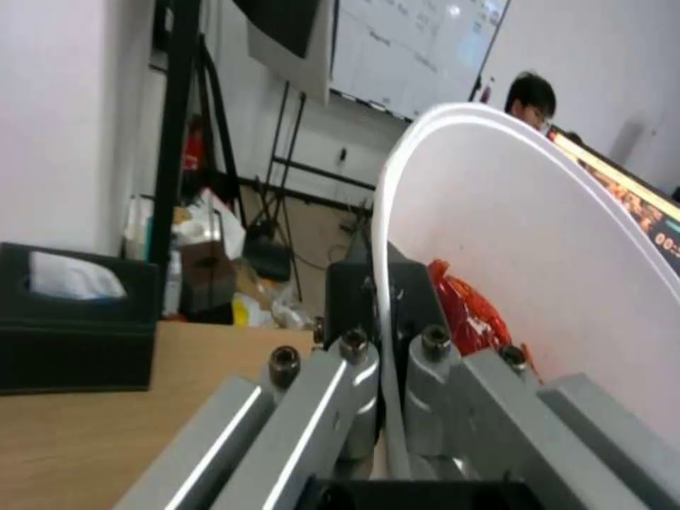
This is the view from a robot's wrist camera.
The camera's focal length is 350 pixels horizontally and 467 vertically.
### What's the depth of the point at (465, 30) in this frame? Roughly is fine.
2.7 metres

### depth from camera for the point at (542, 308)
Roughly is fine.
0.2 metres

### What's the z-distance of the point at (634, 208) from the camera? Roughly is fine.
1.3 metres

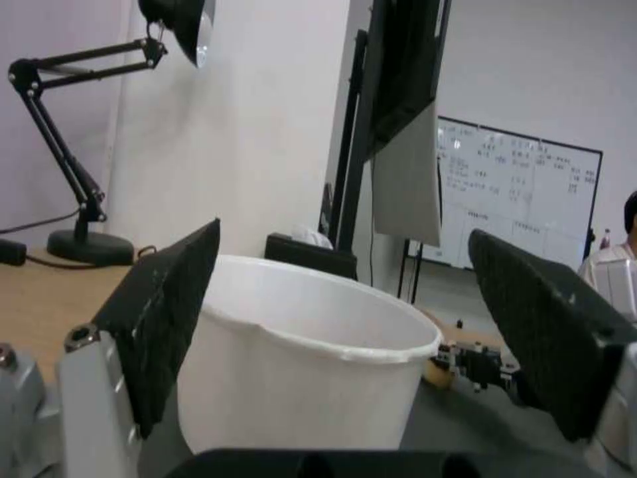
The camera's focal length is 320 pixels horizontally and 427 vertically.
### What's the depth of the point at (258, 28) in this frame? Roughly is fine.
0.8 metres

### depth from camera for the point at (241, 262)
Roughly is fine.
0.4 metres

### What's the z-distance of the point at (235, 427) from the camera? Roughly is fine.
0.2 metres

